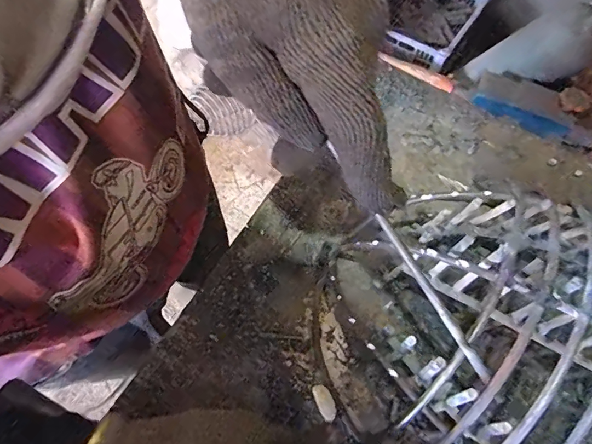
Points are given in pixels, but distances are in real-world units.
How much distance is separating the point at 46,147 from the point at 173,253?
13.5 cm

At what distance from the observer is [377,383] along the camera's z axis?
32.0 cm

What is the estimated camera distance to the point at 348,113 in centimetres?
18.0

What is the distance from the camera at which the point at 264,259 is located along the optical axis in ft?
1.140

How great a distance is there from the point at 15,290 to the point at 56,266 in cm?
2.9

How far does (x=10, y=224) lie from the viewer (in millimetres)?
213

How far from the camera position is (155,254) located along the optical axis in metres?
0.303

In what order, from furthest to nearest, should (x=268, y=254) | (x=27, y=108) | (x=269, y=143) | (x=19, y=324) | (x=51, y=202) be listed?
(x=269, y=143) > (x=268, y=254) > (x=19, y=324) > (x=51, y=202) > (x=27, y=108)

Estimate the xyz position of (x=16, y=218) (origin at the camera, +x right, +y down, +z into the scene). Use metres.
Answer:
(-0.142, -0.002, 0.215)

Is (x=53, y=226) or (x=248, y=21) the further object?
(x=53, y=226)

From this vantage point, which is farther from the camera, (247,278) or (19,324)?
(247,278)

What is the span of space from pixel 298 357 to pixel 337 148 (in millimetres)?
185

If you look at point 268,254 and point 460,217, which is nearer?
point 460,217

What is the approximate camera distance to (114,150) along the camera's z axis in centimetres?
24.3

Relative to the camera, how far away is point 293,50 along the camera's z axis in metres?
0.170

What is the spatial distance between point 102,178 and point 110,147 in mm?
18

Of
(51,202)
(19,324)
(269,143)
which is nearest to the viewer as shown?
(51,202)

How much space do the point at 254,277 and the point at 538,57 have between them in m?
1.046

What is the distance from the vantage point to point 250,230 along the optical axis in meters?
0.355

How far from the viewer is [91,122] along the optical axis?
226 mm

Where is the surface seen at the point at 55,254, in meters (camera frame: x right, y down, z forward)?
(-0.135, 0.018, 0.239)

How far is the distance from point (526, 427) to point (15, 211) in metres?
0.280

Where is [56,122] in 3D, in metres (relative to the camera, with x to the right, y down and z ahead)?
(-0.119, -0.049, 0.210)
